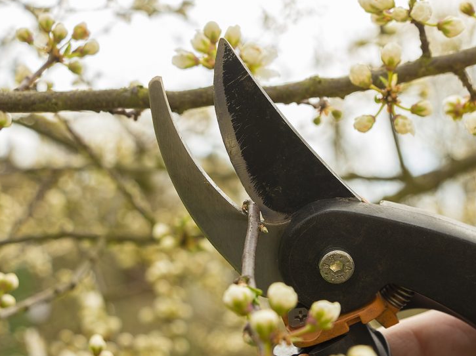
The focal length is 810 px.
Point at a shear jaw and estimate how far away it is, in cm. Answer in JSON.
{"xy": [209, 197], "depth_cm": 22.1}
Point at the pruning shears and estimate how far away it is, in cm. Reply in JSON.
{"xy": [340, 235], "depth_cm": 22.4}
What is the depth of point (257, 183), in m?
0.23
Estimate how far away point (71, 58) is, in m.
0.26
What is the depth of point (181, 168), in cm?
21.9
